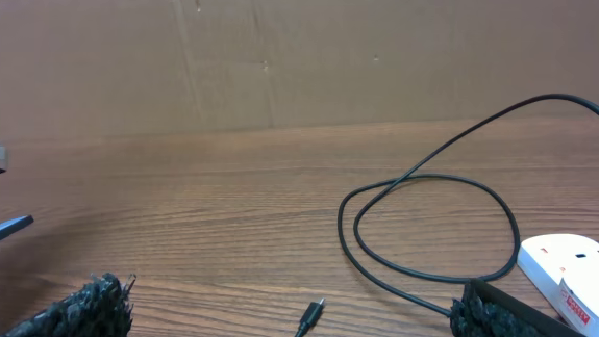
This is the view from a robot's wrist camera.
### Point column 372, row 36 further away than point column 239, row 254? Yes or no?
yes

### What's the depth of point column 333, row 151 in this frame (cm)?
54

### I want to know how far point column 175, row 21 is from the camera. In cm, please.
59

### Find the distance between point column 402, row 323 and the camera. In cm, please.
27

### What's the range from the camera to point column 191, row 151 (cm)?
61

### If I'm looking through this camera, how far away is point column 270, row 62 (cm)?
60

